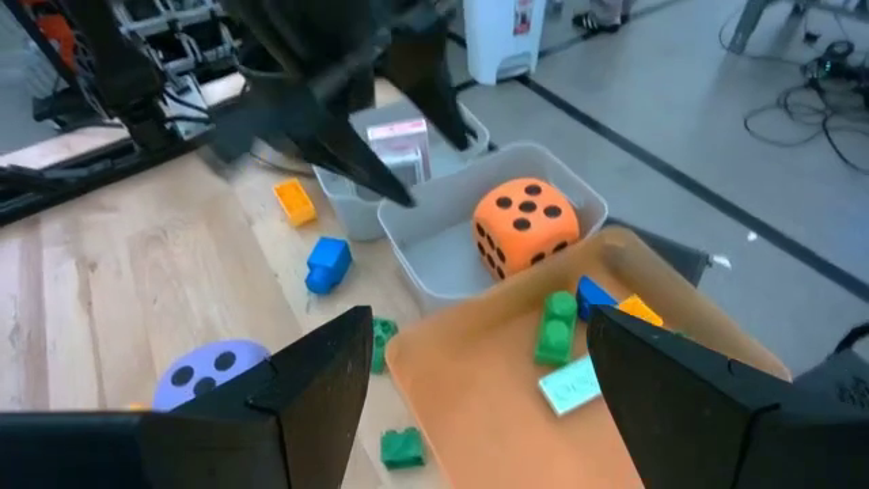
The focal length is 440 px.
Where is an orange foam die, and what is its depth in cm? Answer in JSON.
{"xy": [527, 223], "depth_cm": 40.8}
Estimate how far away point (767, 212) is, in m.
1.588
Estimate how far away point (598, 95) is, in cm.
213.9
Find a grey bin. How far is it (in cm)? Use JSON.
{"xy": [448, 265], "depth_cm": 48.2}
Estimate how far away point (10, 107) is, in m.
2.357
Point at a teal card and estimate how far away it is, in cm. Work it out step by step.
Location: (570, 387)
Edges: (562, 367), (581, 405)
Size in pixels = sqrt((581 - 562)^2 + (405 - 367)^2) = 42 px
Real size ≈ 3.5 cm
Distance from the camera = focal length * real size / size in pixels = 440 * 3.5 / 42 = 36.7 cm
